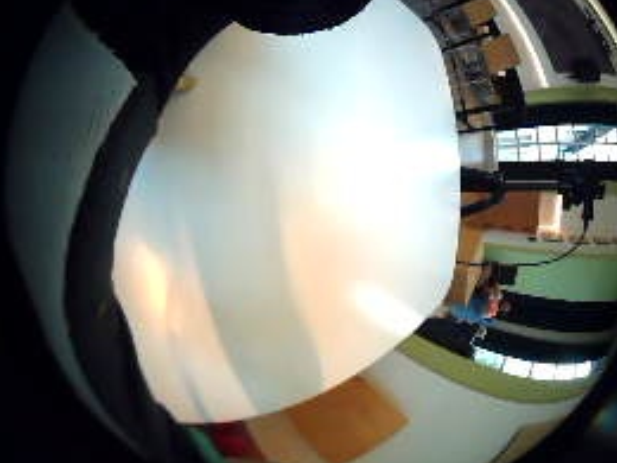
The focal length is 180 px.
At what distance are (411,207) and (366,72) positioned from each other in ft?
0.630

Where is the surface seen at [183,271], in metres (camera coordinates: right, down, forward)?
(-0.098, 0.034, 0.124)

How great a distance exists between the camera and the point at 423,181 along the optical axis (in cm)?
23.7

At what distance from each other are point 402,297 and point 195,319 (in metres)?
0.283

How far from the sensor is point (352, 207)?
0.182 m

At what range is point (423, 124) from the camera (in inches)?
8.54

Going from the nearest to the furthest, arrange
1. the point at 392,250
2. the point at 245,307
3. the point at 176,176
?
1. the point at 176,176
2. the point at 245,307
3. the point at 392,250

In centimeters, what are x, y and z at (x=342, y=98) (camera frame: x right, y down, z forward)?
(3.3, -13.5, 15.0)

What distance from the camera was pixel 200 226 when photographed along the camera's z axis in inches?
4.90

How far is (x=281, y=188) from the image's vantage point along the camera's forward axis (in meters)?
0.145

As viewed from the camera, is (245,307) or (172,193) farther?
(245,307)

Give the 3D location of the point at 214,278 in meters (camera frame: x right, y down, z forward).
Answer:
(-0.077, 0.040, 0.137)

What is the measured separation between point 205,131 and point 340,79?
5.61 inches

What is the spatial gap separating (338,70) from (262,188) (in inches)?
5.88

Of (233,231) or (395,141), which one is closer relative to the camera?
(233,231)

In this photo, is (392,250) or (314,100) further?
(392,250)

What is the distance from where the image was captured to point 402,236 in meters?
0.232

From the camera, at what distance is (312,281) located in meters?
0.177

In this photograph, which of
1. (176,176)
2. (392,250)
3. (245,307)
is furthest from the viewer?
(392,250)

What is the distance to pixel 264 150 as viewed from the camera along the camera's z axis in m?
0.132

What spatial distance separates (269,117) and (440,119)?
0.323m

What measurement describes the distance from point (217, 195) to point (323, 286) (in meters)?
0.133

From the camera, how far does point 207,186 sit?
0.120 metres
